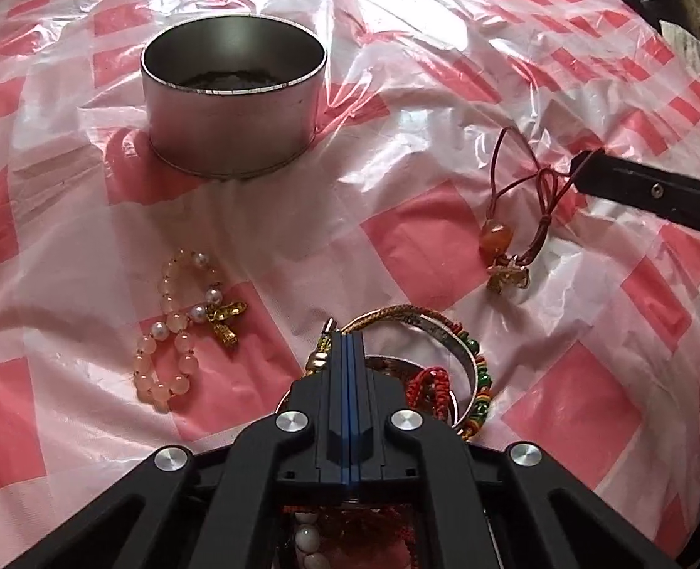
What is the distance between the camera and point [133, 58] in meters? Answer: 0.212
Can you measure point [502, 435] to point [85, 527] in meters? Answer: 0.144
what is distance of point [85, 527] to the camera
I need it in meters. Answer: 0.046
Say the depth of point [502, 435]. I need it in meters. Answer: 0.140
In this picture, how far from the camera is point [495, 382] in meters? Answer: 0.154
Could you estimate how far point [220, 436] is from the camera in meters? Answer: 0.131
